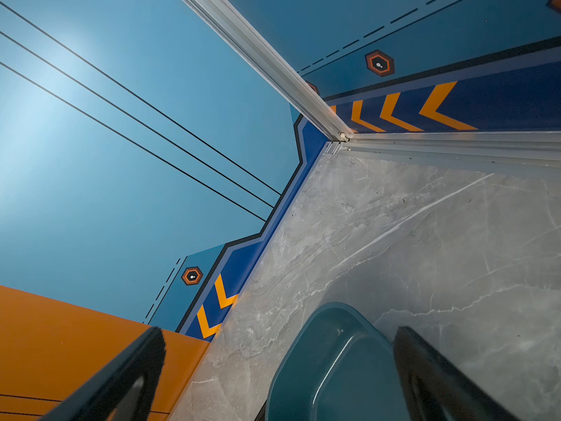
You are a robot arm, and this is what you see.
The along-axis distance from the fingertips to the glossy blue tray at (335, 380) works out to 10.1 centimetres.
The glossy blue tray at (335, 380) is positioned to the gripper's right.
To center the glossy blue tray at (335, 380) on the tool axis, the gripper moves 7.2 centimetres to the right and 21.7 centimetres down.
